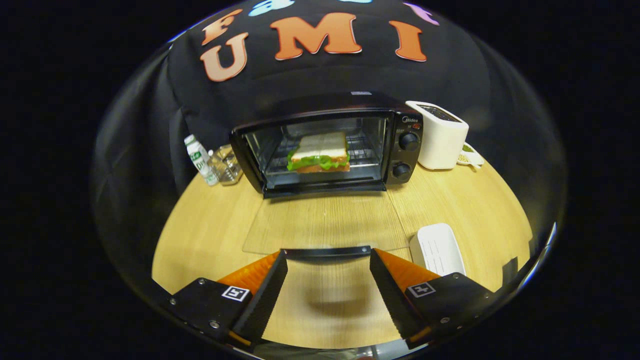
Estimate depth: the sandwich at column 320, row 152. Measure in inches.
It's 10.8 in away.

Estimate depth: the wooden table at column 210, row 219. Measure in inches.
It's 12.4 in away.

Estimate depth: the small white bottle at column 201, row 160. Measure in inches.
It's 13.8 in away.

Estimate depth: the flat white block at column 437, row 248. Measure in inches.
It's 6.8 in away.

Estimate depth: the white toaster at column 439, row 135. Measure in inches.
It's 10.4 in away.

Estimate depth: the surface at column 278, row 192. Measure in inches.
It's 12.6 in away.

